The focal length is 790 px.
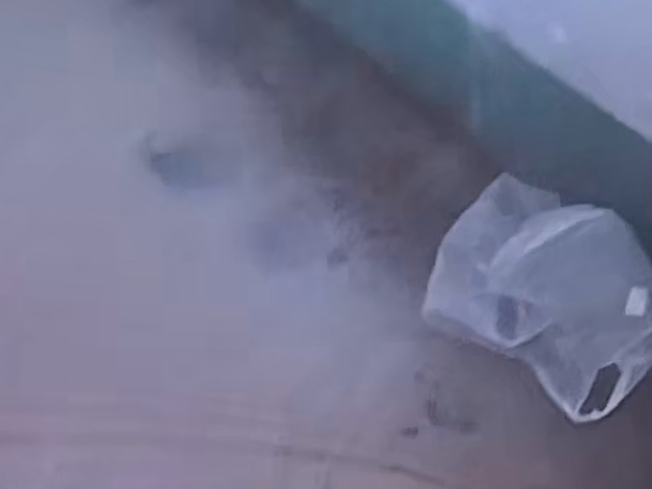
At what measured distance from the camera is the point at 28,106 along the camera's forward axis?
2.146 m

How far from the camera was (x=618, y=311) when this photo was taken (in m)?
1.273

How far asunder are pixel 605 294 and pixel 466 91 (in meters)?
0.491

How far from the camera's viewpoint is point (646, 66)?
110.8 centimetres

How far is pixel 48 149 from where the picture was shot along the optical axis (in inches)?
77.02

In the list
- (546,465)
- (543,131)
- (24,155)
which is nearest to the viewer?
(546,465)

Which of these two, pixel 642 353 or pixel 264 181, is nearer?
pixel 642 353

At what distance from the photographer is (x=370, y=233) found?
1585 mm

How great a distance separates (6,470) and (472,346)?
32.51 inches

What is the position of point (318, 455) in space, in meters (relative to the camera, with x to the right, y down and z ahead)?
(-0.011, 0.350, 1.326)

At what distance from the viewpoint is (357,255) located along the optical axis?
1557 millimetres

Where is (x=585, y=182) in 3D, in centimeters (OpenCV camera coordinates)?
(46.9, -11.1, 138.8)

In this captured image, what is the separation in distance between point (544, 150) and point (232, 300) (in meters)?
0.648

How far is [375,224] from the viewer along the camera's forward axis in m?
1.590

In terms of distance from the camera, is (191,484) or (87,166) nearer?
(191,484)

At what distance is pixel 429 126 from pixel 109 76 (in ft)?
3.181

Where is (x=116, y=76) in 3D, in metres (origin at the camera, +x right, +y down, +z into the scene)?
(-0.554, -0.448, 2.156)

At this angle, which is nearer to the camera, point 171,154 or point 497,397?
point 497,397

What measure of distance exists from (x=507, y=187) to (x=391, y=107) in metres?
0.418

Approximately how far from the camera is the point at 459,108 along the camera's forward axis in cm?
156.0

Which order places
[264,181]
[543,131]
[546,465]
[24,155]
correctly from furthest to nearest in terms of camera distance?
[24,155], [264,181], [543,131], [546,465]

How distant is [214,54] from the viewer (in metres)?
2.074

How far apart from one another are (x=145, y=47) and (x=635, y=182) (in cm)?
141.0
